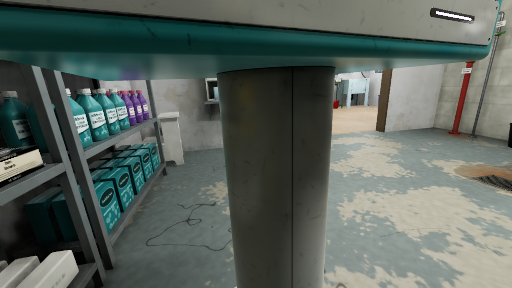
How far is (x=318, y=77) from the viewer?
0.24m

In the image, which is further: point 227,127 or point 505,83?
point 505,83

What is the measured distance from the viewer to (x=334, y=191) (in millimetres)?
1406

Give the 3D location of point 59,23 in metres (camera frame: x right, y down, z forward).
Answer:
(-0.084, -0.051, 0.086)

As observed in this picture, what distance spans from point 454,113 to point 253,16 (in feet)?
12.60

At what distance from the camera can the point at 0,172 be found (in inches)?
19.34

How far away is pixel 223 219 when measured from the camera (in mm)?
1165

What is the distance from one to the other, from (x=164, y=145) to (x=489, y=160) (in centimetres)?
295.4

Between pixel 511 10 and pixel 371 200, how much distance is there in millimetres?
2837

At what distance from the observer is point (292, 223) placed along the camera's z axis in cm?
27.6

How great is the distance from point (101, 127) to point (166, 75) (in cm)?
89.2

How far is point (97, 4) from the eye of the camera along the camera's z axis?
8.9 centimetres

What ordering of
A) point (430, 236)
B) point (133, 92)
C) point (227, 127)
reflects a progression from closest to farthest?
point (227, 127)
point (430, 236)
point (133, 92)

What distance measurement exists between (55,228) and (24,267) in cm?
26.1

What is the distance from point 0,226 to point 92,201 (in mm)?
424

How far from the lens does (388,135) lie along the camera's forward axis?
2760 millimetres

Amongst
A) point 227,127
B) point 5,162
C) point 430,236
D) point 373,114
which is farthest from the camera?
point 373,114

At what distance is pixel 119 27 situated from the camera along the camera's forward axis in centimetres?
9.5

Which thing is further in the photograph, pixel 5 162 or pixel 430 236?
pixel 430 236

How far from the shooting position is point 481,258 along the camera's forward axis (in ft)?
2.74

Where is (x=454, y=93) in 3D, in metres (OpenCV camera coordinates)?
(2.713, -0.690, 2.769)

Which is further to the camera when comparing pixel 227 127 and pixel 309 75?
pixel 227 127

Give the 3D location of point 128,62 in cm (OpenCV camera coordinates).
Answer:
(-8.5, -5.4, 13.5)
